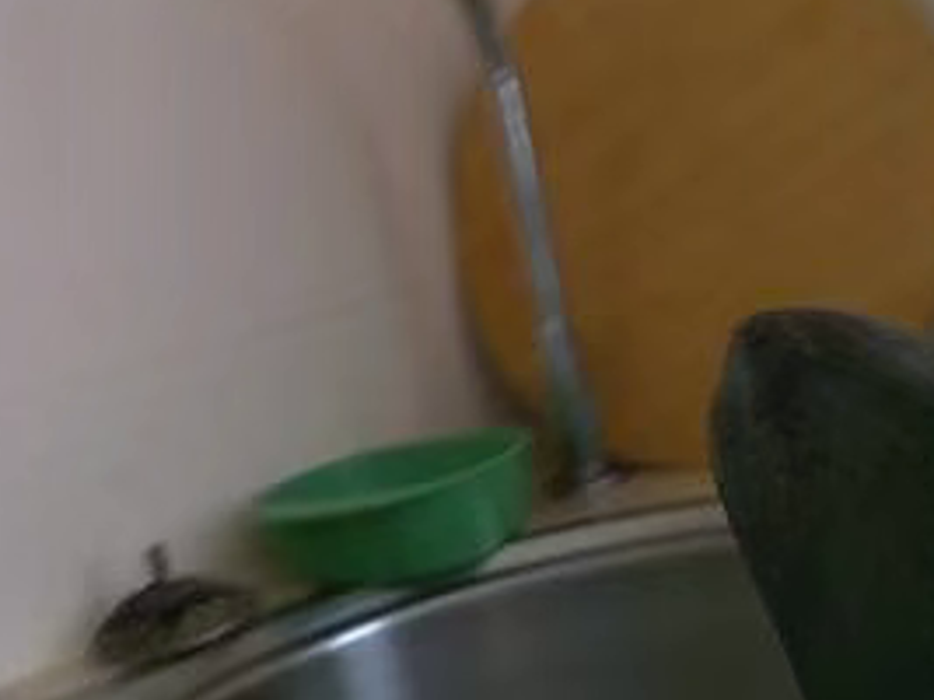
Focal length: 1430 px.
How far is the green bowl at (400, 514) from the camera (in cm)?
68.3
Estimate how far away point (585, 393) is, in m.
0.74
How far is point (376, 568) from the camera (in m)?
0.64
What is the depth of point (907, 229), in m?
0.68
